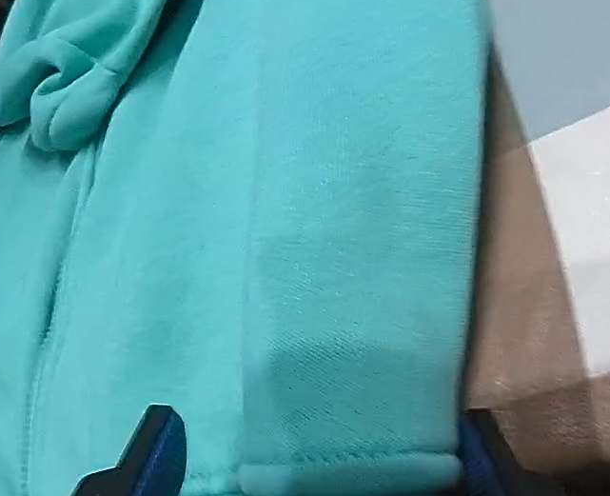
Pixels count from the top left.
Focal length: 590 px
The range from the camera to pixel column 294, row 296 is 11.6 centimeters.
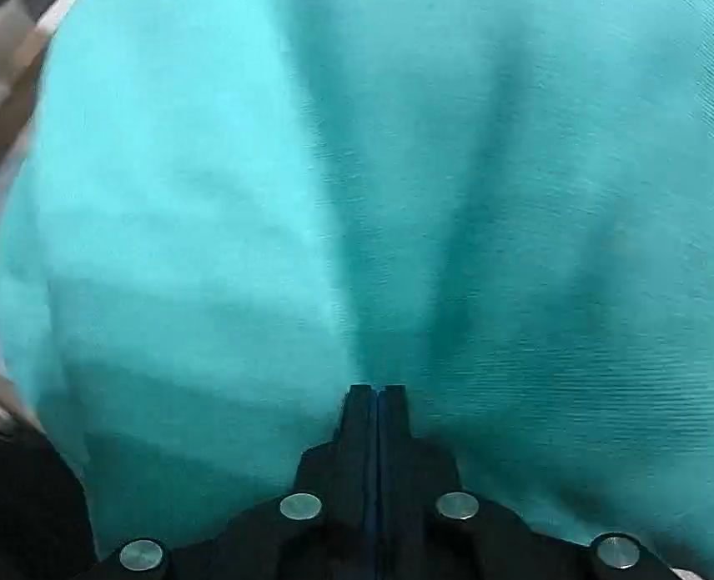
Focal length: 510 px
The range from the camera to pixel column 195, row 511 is 9.9 centimeters.
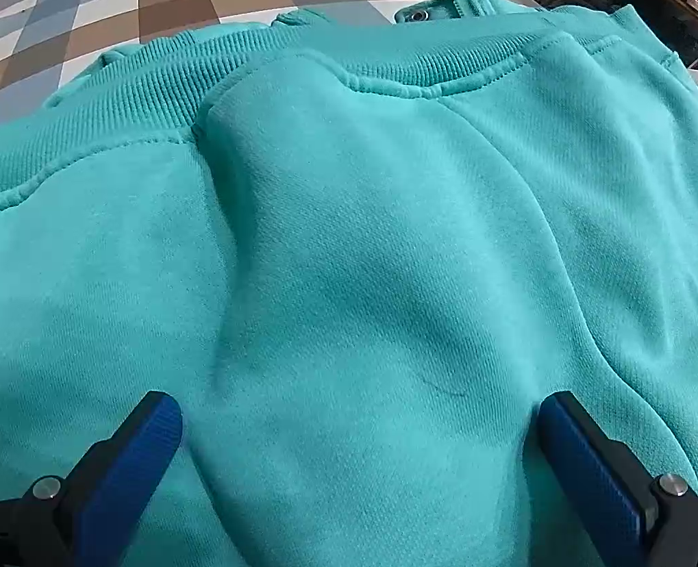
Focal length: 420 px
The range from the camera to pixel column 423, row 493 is 8.3 centimeters.
